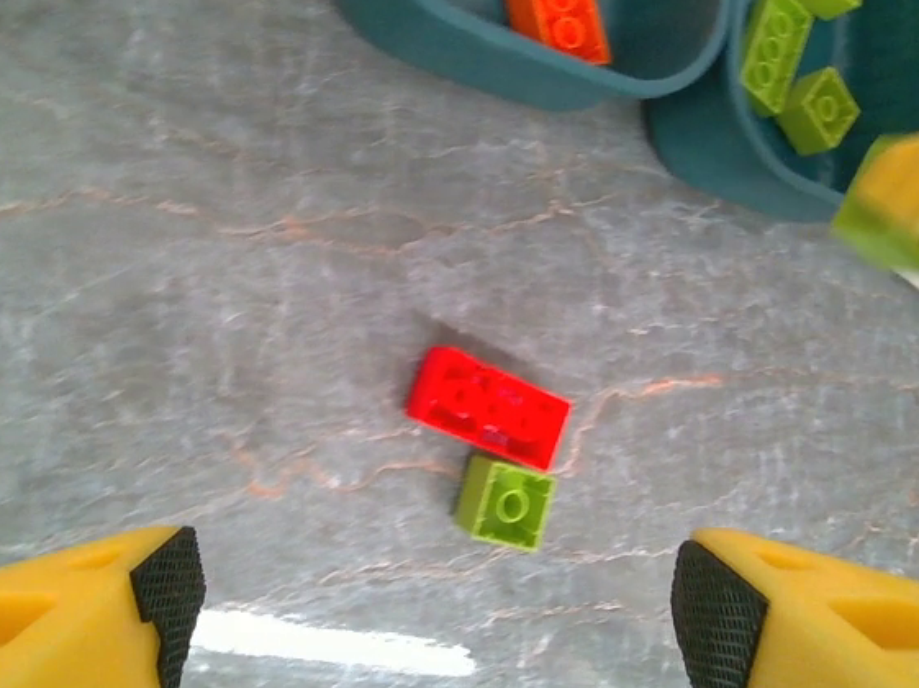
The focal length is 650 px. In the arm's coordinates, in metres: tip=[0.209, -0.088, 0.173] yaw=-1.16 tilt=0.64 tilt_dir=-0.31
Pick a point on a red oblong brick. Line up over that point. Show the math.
Red oblong brick: pixel (488, 405)
Spot straight below the gripper: (249, 419)
Error right in the picture ≈ 0.091 m
Error up in the picture ≈ 0.002 m
Picture right, in the arm's axes = (cos(yaw), sin(yaw)) = (cos(-1.16), sin(-1.16)) = (0.399, -0.917)
Picture up, in the arm's axes = (-sin(yaw), cos(yaw)) = (0.917, 0.399)
Move = error right * picture right + error up * picture up = 0.091 * (0.399, -0.917) + 0.002 * (0.917, 0.399) = (0.038, -0.083) m
New position = tip + move = (0.209, -0.088) + (0.038, -0.083) = (0.247, -0.171) m
Distance to move = sqrt(0.038^2 + (-0.083)^2) = 0.091 m
Lined up before moving (within 0.02 m)? 0.091 >= 0.02, so no
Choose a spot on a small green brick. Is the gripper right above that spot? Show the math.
Small green brick: pixel (503, 502)
Spot straight below the gripper: (249, 419)
Error right in the picture ≈ 0.102 m
Error up in the picture ≈ -0.040 m
Picture right, in the arm's axes = (cos(yaw), sin(yaw)) = (cos(-1.16), sin(-1.16)) = (0.399, -0.917)
Picture up, in the arm's axes = (-sin(yaw), cos(yaw)) = (0.917, 0.399)
Move = error right * picture right + error up * picture up = 0.102 * (0.399, -0.917) + (-0.040) * (0.917, 0.399) = (0.004, -0.109) m
New position = tip + move = (0.209, -0.088) + (0.004, -0.109) = (0.213, -0.197) m
Distance to move = sqrt(0.004^2 + (-0.109)^2) = 0.109 m
Lined up (within 0.02 m)? 0.109 >= 0.02, so no
